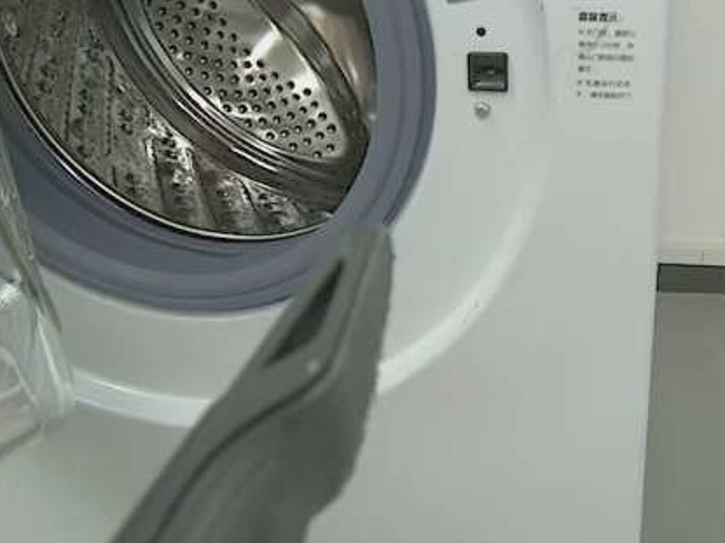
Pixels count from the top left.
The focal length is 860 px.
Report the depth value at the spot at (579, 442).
Its depth is about 54.8 cm.
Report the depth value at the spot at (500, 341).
Its depth is about 52.6 cm.
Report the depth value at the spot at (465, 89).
Its depth is about 47.3 cm.
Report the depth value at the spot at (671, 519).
Its depth is about 79.0 cm.
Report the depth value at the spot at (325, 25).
Its depth is about 87.0 cm.
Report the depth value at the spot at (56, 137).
Its depth is about 68.2 cm.
